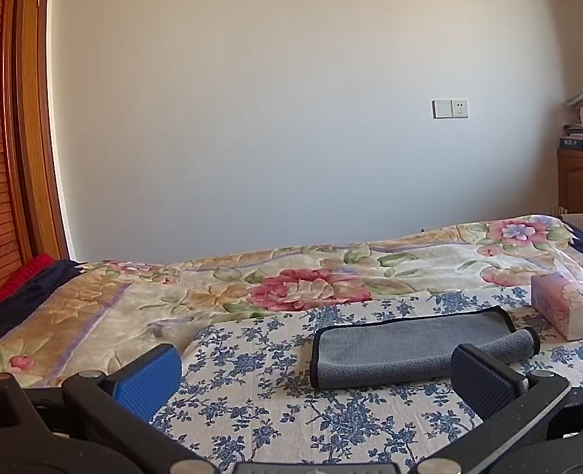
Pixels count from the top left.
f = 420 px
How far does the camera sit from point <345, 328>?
0.63 m

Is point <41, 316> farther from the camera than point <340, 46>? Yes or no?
no

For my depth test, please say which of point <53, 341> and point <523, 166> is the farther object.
point <523, 166>

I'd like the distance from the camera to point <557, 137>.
1.75 m

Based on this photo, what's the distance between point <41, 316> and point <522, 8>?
2.28 m

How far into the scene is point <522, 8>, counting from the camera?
1.63 m

